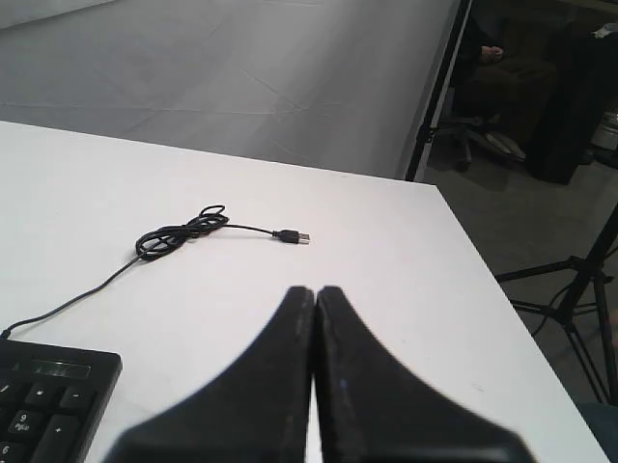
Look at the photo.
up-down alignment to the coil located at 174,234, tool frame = 9.1 cm down
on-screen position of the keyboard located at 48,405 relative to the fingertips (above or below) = below
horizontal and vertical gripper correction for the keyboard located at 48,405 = 13.4 cm left and 10.6 cm down
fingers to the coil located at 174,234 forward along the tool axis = 28.6 cm
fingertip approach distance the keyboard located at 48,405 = 9.8 cm
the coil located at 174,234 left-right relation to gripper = left
